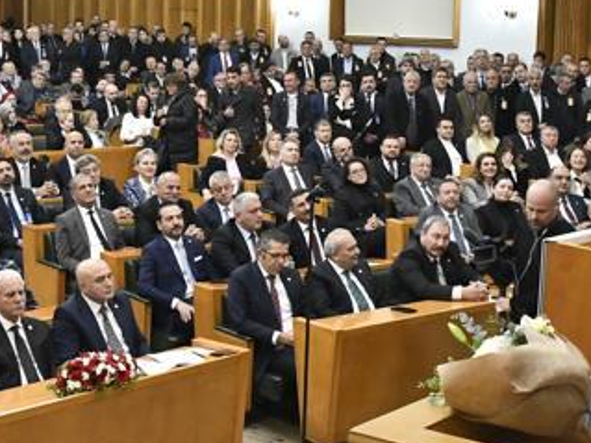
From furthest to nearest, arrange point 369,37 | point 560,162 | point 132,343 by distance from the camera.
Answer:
point 369,37 → point 560,162 → point 132,343

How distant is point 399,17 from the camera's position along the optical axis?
54.2 feet

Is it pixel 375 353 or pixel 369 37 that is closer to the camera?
pixel 375 353

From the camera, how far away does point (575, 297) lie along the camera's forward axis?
11.0ft

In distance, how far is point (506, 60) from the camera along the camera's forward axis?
48.3 ft

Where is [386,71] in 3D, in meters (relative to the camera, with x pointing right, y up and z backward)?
(1.04, 1.72, -14.59)

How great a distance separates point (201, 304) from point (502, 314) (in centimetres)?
159

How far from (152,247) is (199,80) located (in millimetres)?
8490

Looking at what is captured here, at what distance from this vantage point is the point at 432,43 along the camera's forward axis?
16.2m

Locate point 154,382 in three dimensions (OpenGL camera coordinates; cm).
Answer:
(-55, -62, -497)

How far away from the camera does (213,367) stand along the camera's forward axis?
522cm

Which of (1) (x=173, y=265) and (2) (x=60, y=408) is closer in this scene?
(2) (x=60, y=408)

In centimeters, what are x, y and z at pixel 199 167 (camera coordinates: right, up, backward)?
(-79, 44, -1044)

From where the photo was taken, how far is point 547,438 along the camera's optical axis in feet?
10.9

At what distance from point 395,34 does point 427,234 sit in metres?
10.4

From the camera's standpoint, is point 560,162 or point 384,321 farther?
point 560,162

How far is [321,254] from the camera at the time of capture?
7.63 metres

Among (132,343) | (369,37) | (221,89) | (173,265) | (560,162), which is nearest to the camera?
(132,343)

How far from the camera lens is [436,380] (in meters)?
3.30

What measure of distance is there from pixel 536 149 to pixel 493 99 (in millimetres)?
2407

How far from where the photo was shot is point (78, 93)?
13.6 meters

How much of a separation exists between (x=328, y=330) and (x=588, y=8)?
10383mm

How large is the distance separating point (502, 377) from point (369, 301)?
3.38 m
